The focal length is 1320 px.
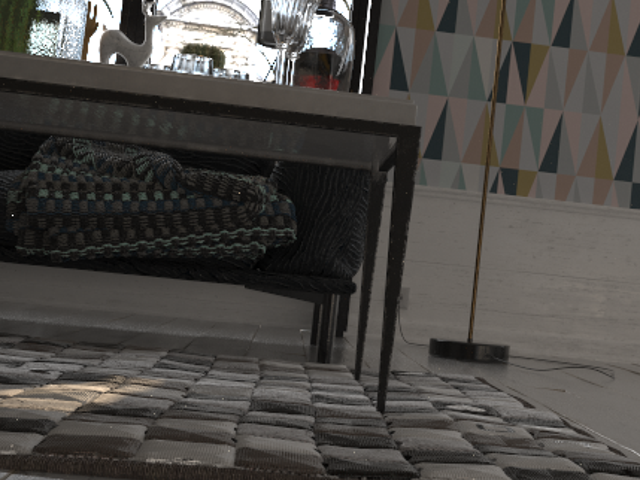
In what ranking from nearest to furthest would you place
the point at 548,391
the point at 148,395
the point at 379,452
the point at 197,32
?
the point at 379,452 < the point at 148,395 < the point at 548,391 < the point at 197,32

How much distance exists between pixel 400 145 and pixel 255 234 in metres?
1.24

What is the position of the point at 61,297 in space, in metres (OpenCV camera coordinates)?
(-0.98, 0.22, 5.24)

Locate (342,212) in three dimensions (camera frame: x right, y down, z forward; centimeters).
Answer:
(6, -7, 335)

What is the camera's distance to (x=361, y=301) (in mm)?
2738

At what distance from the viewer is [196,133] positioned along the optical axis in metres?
2.47

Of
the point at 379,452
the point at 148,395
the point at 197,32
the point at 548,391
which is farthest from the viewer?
the point at 197,32

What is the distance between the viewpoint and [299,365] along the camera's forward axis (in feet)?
9.64

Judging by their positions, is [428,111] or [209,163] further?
[428,111]

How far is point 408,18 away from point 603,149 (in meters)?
0.91

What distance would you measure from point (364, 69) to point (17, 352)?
8.55 ft

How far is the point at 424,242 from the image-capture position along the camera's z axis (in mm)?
5004

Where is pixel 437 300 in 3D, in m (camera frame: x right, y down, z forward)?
(0.45, 0.23, 5.00)

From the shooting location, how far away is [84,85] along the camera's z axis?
205cm

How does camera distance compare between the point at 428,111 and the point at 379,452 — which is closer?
the point at 379,452

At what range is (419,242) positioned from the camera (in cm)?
500

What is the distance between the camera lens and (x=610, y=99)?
5037mm

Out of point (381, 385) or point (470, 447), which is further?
point (381, 385)

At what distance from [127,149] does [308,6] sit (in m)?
1.29

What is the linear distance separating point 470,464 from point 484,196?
2761mm

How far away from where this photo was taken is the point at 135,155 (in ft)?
11.3

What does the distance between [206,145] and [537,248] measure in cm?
256

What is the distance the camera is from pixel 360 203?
11.1 feet
